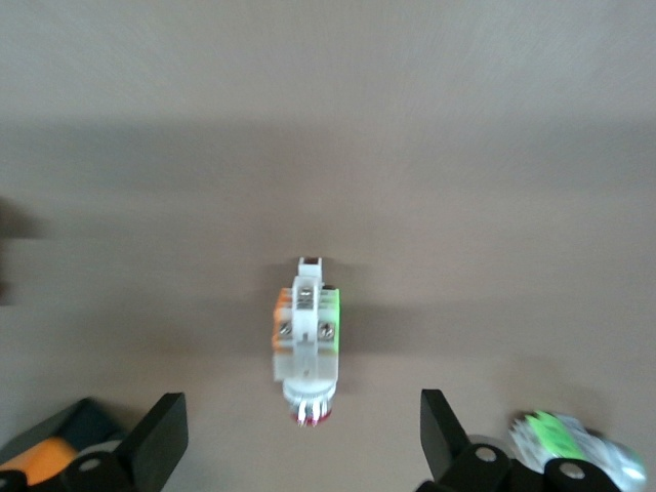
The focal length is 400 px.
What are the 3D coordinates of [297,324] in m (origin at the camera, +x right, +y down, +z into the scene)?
(-0.015, 0.033, 0.178)

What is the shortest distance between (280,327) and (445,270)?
8.8 cm

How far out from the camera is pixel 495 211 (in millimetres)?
190

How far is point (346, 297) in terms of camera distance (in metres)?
0.21

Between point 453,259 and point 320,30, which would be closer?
point 320,30

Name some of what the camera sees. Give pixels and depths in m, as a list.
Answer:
- red button [306, 338]: 0.179 m

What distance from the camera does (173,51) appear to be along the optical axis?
0.549ft

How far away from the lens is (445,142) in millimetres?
179

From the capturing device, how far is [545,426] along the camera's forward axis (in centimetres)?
22.5

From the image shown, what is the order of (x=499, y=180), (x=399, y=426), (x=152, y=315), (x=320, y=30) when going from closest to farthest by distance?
(x=320, y=30), (x=499, y=180), (x=152, y=315), (x=399, y=426)

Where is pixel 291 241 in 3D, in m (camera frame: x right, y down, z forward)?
(-0.020, -0.005, 0.199)

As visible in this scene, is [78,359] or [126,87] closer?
[126,87]

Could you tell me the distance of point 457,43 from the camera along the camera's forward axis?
0.16 m

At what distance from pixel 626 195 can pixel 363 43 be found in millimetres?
141

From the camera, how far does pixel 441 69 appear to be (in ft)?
0.55

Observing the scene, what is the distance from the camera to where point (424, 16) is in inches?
6.32

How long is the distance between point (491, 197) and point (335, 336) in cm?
9.8

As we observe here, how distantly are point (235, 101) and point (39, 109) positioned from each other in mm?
89
